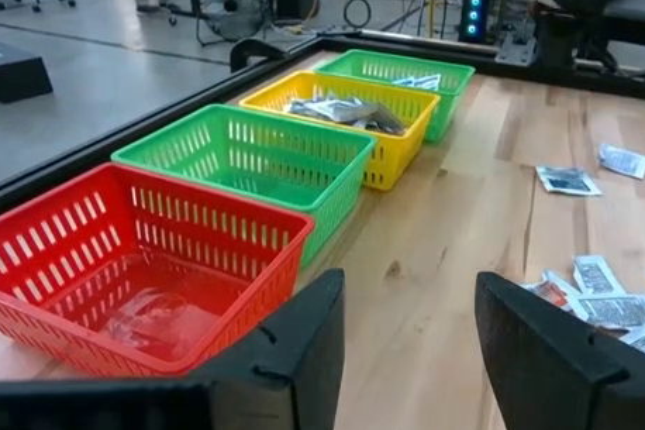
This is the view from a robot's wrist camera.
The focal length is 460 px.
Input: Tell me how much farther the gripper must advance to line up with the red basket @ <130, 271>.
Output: 17.6 cm
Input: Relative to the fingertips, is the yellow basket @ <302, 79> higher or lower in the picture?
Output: higher
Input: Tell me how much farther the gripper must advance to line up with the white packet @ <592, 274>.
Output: 19.8 cm
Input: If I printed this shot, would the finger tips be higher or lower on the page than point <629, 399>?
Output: higher
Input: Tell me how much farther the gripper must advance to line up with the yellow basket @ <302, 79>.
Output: 43.3 cm
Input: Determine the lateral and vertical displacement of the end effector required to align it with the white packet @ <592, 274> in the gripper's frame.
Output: 14.8 cm right / 10.0 cm down
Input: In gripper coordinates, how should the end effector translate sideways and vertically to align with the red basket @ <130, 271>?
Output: 17.5 cm left / 8.7 cm down
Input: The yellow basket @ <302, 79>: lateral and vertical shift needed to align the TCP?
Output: 9.1 cm left / 2.0 cm up
